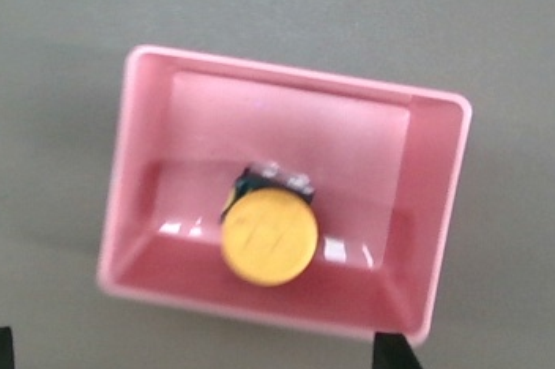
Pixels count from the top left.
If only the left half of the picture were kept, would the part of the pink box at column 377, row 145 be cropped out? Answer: Yes.
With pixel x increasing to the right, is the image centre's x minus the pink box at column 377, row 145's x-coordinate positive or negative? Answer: Negative.
